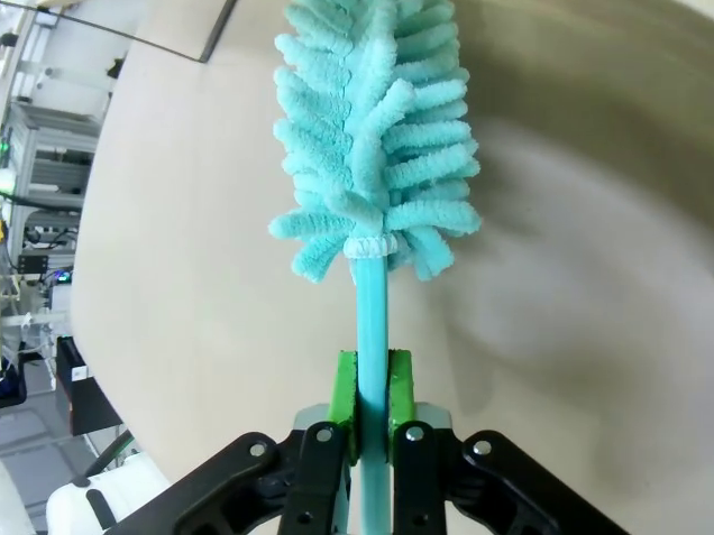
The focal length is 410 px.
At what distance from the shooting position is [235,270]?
285mm

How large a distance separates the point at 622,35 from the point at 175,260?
358 millimetres

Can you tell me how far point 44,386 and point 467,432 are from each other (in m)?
3.877

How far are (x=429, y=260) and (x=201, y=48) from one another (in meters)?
0.310

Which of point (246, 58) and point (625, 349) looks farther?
point (246, 58)

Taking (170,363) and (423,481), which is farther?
(170,363)

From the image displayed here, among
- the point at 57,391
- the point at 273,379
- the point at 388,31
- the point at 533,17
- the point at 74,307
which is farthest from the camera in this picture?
the point at 57,391

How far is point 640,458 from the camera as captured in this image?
0.492 ft

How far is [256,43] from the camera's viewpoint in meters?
0.275

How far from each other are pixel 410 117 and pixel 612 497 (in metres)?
0.205

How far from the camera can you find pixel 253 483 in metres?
0.087

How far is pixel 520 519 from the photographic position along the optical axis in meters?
0.075

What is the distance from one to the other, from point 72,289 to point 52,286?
170.9 centimetres

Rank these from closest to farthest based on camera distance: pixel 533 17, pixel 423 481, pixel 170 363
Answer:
pixel 423 481
pixel 533 17
pixel 170 363

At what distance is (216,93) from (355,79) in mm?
231

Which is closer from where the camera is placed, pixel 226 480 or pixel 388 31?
pixel 226 480

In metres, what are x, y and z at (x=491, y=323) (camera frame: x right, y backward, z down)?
(0.067, -0.193, 0.028)

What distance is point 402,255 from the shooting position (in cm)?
12.9

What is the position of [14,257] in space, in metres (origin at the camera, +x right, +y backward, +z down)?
(-1.435, -1.260, -0.051)

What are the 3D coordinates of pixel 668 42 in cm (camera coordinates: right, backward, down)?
(15.7, -13.6, -11.5)

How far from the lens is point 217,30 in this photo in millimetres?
297

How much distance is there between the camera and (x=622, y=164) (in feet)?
0.516

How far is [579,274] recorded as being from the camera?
17.0 centimetres
